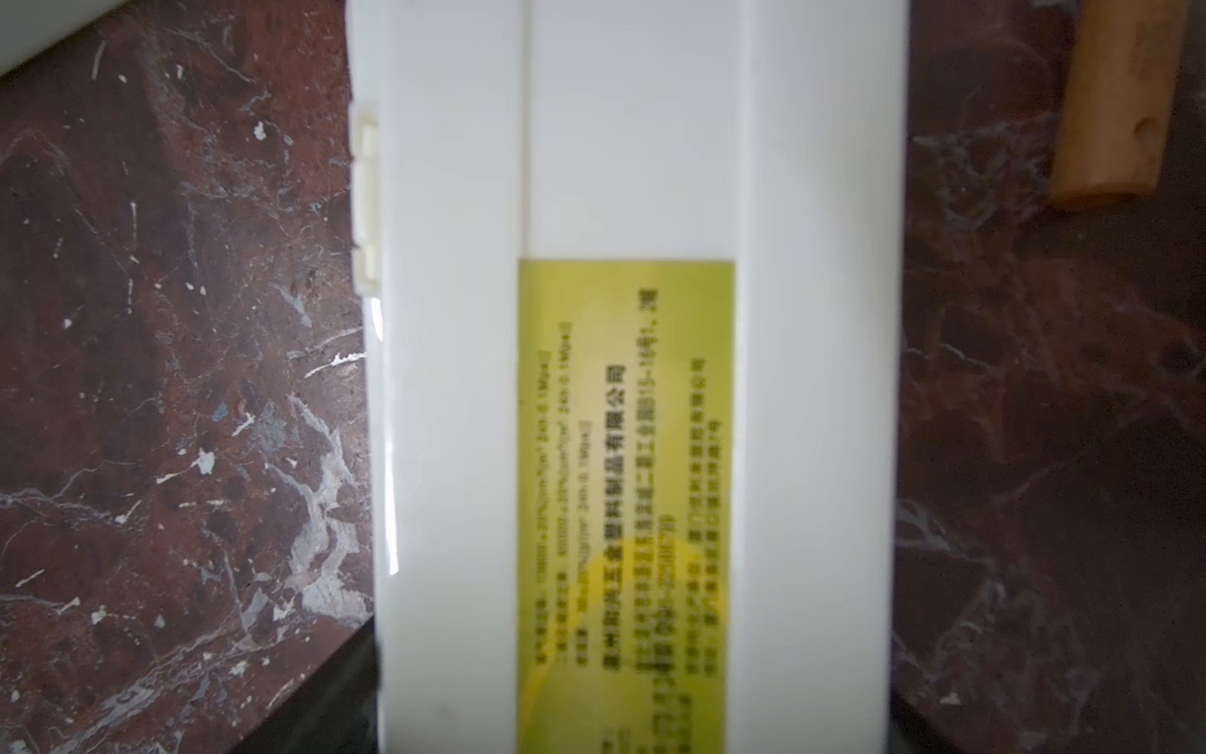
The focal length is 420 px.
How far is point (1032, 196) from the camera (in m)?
0.14
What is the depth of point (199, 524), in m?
0.18
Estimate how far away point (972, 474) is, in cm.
15.0
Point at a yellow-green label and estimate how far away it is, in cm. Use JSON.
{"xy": [625, 328], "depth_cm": 5.5}
